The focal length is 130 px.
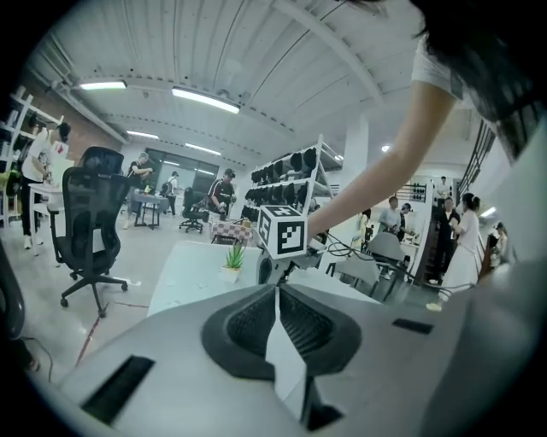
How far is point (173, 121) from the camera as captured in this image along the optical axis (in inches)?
100.87

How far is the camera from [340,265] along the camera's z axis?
4.257 feet

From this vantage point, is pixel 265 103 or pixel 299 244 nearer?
pixel 299 244

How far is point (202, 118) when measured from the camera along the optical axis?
98.55 inches

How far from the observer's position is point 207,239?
9.474ft

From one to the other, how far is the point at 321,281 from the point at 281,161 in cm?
181.9

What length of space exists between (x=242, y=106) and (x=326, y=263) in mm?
3099

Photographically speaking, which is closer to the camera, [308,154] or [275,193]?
[308,154]

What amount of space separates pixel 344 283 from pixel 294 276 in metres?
0.234

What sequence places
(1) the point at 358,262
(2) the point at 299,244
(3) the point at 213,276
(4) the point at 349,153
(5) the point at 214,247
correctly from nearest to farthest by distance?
1. (2) the point at 299,244
2. (3) the point at 213,276
3. (5) the point at 214,247
4. (1) the point at 358,262
5. (4) the point at 349,153

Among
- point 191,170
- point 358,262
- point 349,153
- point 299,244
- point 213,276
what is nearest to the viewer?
point 299,244

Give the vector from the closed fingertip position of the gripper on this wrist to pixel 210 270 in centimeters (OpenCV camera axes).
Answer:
(-21.7, 11.2, 27.1)

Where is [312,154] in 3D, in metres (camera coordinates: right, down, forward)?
(0.417, -0.721, 1.312)

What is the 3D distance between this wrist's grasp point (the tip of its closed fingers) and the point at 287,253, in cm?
9.2

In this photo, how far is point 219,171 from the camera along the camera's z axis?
496.0 cm

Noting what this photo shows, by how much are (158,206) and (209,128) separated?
2.507 meters

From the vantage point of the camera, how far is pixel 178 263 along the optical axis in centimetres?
35.1

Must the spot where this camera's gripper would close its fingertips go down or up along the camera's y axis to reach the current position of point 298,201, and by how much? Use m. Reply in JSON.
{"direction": "up", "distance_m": 0.258}

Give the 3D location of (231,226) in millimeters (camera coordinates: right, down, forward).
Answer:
(-680, 107, 1959)

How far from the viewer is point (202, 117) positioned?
246.5cm

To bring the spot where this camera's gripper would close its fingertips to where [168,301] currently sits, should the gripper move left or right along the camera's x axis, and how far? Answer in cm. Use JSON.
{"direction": "left", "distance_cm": 23.1}

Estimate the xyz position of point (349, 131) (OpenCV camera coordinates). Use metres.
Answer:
(1.060, -1.256, 1.455)

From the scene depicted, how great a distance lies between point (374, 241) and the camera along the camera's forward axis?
1.324 m

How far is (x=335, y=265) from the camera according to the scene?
1305 mm

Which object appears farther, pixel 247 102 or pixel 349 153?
pixel 247 102

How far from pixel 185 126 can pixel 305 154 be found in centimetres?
392.1

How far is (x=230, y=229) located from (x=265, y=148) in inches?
118.89
